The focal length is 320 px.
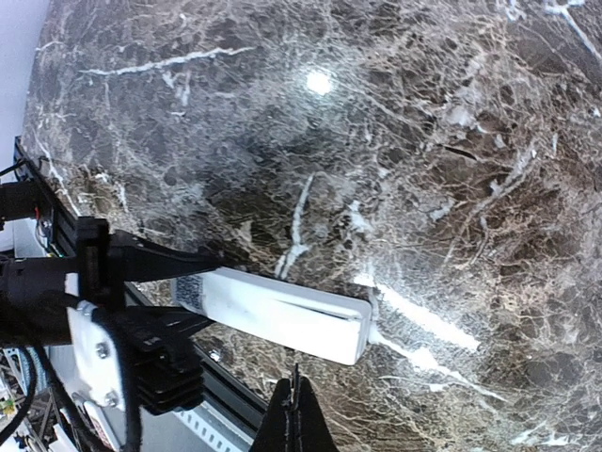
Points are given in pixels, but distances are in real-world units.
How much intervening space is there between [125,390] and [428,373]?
16.4 cm

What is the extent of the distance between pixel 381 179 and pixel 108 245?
15.8 centimetres

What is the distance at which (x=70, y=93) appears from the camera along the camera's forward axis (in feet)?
1.083

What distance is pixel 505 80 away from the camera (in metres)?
0.127

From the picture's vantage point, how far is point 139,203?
0.274 metres

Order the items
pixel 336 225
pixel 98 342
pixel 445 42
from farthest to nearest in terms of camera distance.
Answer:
1. pixel 336 225
2. pixel 445 42
3. pixel 98 342

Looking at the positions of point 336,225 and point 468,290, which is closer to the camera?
point 468,290

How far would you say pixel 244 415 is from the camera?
0.255m

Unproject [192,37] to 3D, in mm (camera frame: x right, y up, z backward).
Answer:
(-79, 149, -216)

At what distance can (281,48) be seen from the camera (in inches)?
7.21

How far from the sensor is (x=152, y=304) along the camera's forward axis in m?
0.289

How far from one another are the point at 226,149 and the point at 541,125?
0.194m

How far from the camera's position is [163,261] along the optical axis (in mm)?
184

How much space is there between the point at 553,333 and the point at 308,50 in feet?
0.716

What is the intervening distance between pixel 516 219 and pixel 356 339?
10.7 cm

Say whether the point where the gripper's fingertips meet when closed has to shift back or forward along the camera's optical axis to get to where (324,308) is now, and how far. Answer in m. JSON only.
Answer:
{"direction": "forward", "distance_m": 0.082}

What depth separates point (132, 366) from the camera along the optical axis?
0.327 feet

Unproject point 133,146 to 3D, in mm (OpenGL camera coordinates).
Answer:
(-148, 74, -268)

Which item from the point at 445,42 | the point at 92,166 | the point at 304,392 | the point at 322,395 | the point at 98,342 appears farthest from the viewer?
the point at 92,166

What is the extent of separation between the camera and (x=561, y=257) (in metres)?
0.126

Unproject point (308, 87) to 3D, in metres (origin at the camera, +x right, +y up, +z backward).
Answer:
(0.010, 0.083, -0.179)

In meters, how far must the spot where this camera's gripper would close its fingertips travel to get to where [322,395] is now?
0.138

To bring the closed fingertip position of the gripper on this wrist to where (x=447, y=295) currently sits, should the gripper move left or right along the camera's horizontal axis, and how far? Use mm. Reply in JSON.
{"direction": "right", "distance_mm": 85}

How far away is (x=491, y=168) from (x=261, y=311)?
155 mm

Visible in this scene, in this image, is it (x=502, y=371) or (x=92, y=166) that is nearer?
(x=502, y=371)

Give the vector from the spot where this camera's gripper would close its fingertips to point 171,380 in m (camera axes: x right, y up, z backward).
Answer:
(-0.045, -0.005, -0.011)
